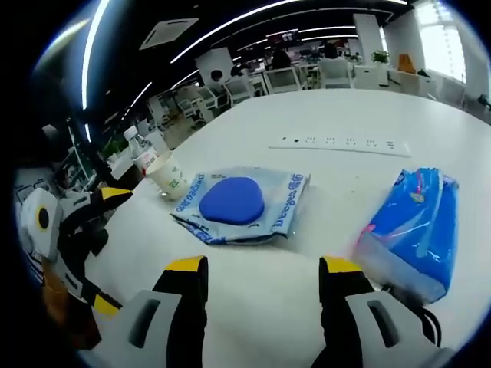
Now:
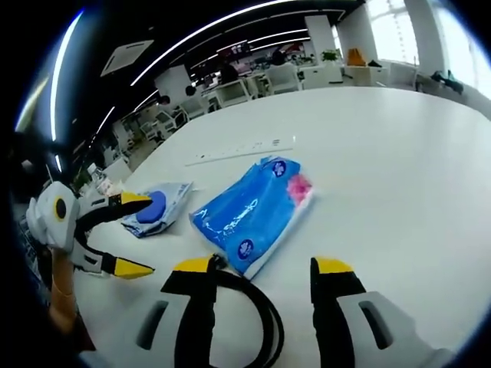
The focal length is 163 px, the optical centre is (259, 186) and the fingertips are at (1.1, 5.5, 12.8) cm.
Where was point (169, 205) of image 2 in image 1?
[281, 205]
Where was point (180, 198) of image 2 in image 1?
[299, 196]
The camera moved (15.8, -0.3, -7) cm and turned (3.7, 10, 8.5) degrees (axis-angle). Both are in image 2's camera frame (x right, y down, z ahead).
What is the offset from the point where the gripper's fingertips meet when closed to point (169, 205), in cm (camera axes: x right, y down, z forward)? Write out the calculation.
In image 1: (281, 205)
Lens distortion: too large to triangulate
Depth by eye ≈ 26.4 cm
Right of the camera ≈ -16.5 cm
Down from the camera ≈ 3.6 cm
From the fingertips = (right, down, depth) - fingertips = (-16.5, 3.6, 26.4) - (1.1, 5.5, 12.8) = (-17.6, -1.9, 13.6) cm
Is that point where the fingertips would close? no
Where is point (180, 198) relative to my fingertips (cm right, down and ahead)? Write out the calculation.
In image 1: (299, 196)
Lens distortion: too large to triangulate
Depth by eye ≈ 26.8 cm
Right of the camera ≈ -14.3 cm
Down from the camera ≈ 2.3 cm
From the fingertips = (right, down, depth) - fingertips = (-14.3, 2.3, 26.8) - (1.1, 5.5, 12.8) = (-15.4, -3.2, 14.0) cm
Is that point where the fingertips would close? no
